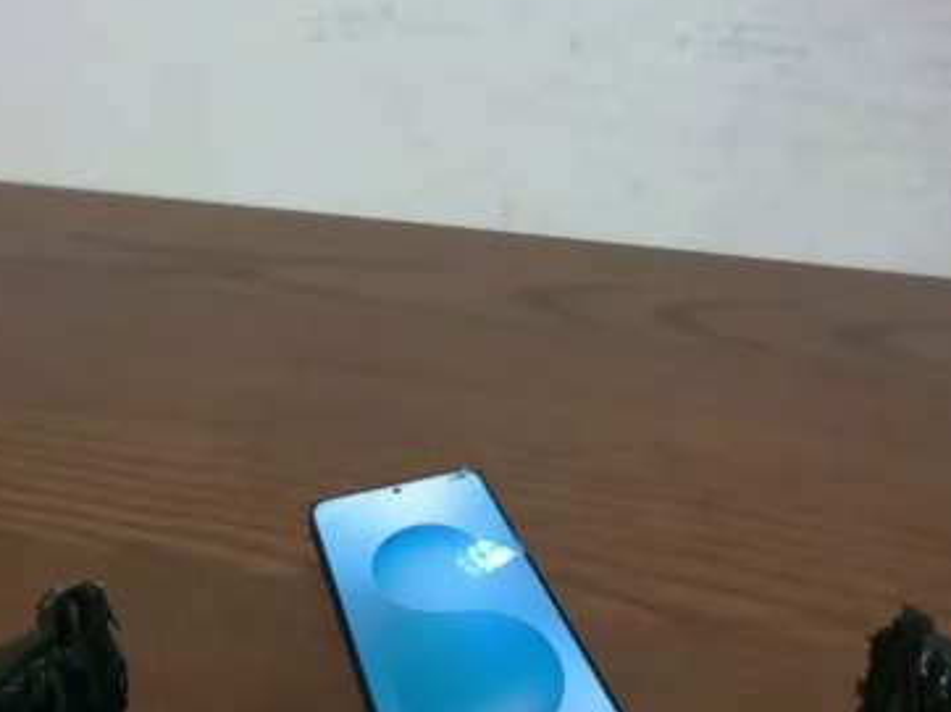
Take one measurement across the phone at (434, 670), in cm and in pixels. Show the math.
True size ≈ 7.4 cm
Edge pixels: (362, 693), (568, 628)
Size in the image = √((568 - 362)² + (693 - 628)²) = 216 px
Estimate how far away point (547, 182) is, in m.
0.589
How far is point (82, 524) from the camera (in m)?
0.338
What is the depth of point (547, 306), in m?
0.520
